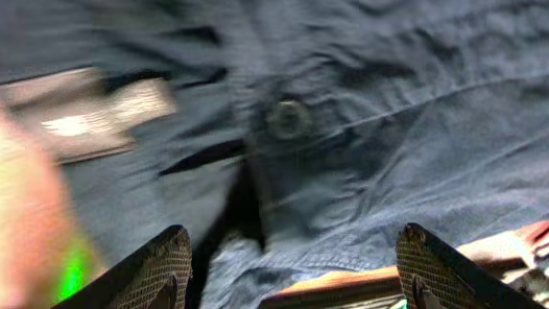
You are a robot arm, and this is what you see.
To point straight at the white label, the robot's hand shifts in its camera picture up.
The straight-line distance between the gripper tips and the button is 8.6 centimetres.
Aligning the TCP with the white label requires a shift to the left.
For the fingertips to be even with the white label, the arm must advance 5.1 centimetres.
